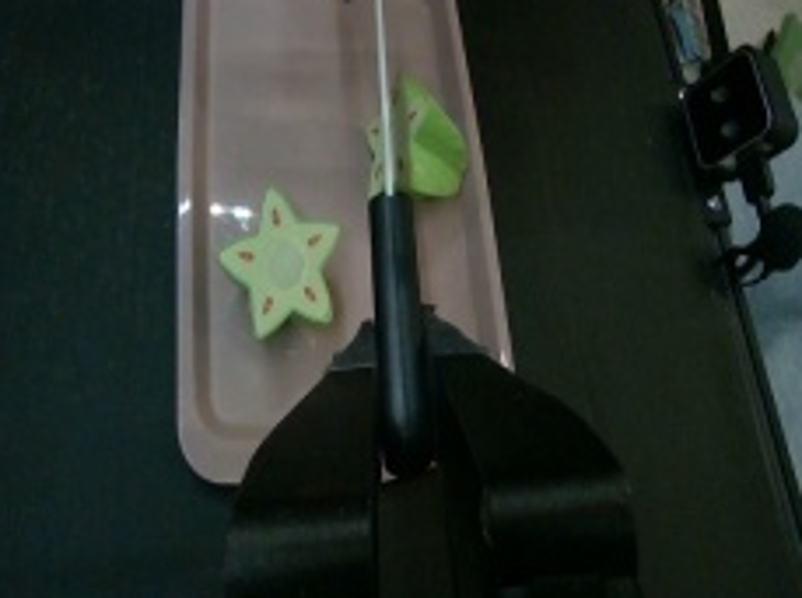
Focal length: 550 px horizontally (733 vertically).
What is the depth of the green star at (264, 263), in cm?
21.8
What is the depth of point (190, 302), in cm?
23.2
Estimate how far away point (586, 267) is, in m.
0.29
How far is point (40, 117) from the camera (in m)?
0.25
